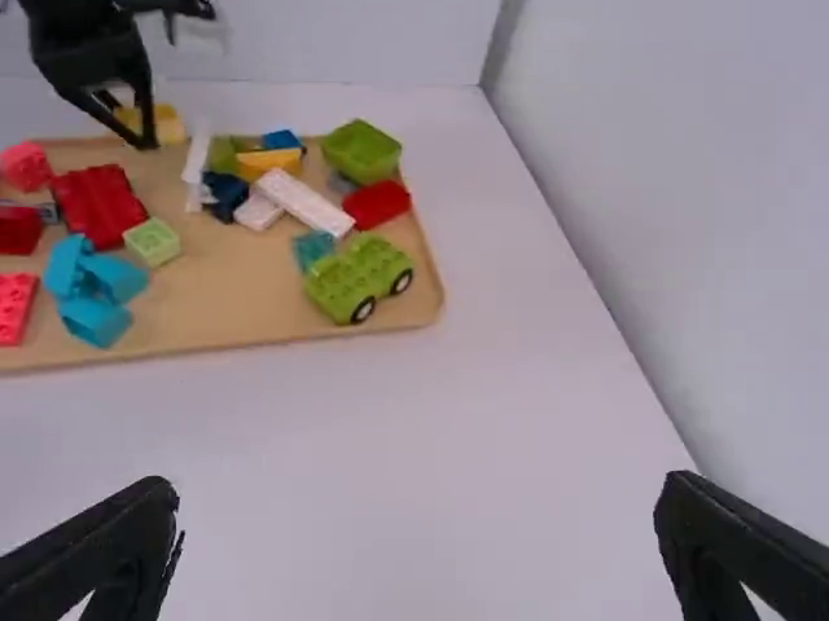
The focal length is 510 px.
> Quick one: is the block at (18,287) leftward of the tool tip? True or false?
True.
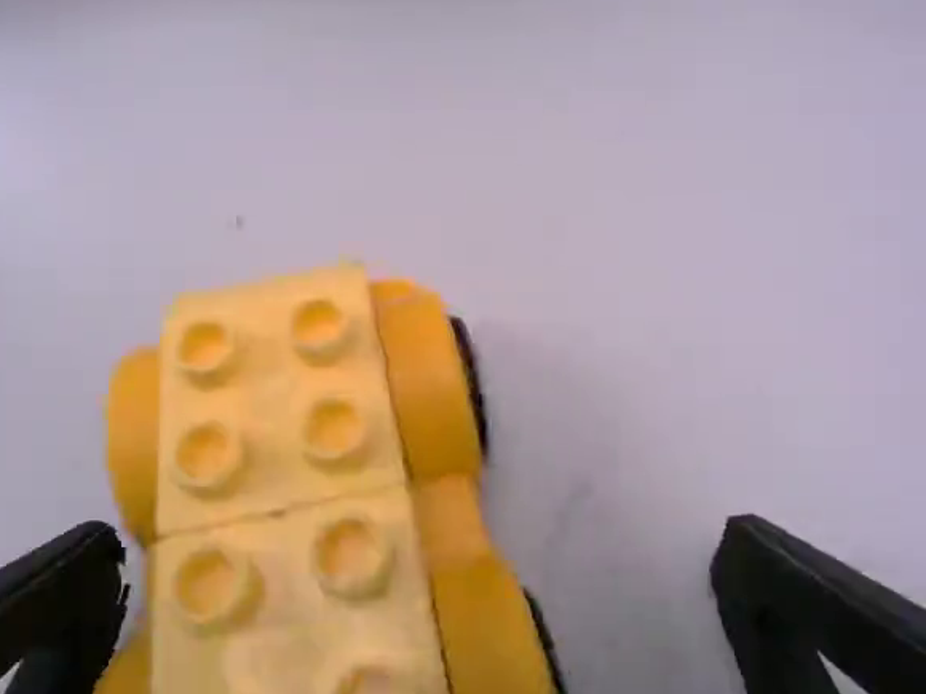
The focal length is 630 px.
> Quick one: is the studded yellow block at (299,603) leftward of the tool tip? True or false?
True.
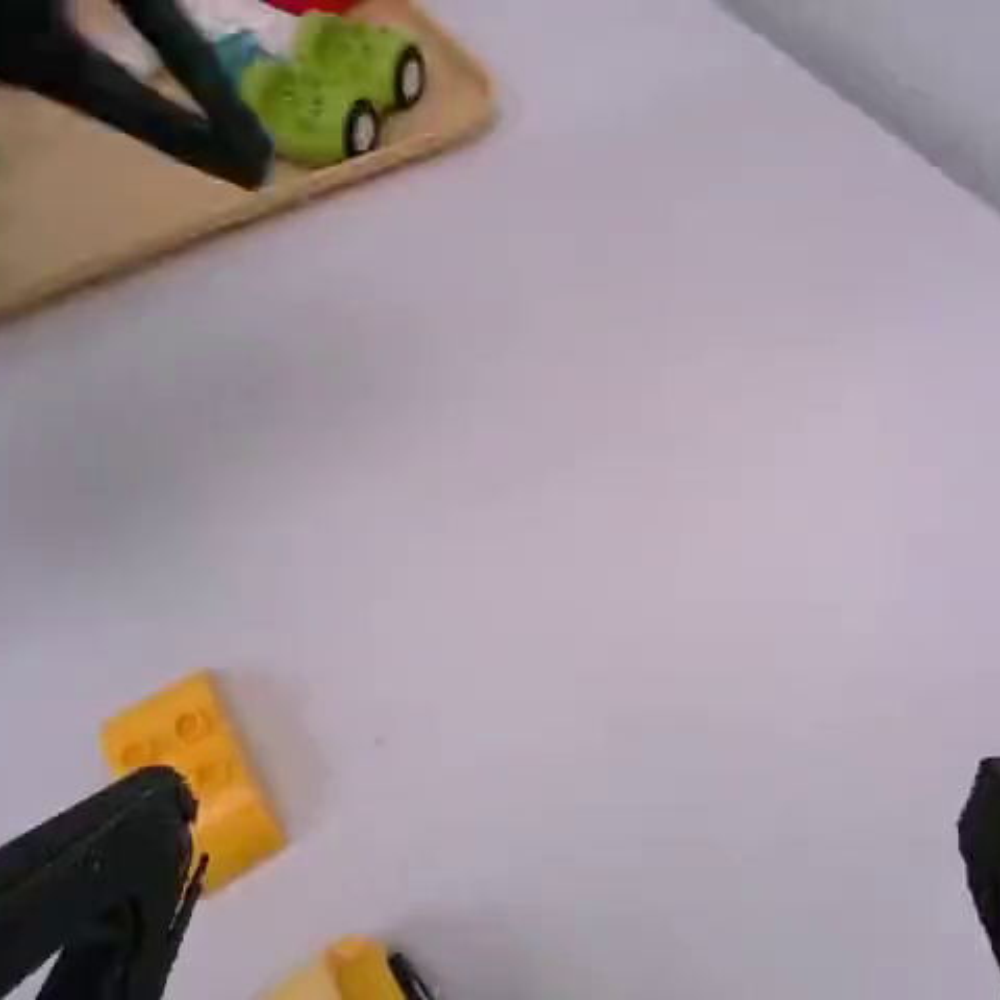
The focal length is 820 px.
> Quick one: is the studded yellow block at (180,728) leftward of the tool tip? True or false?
True.
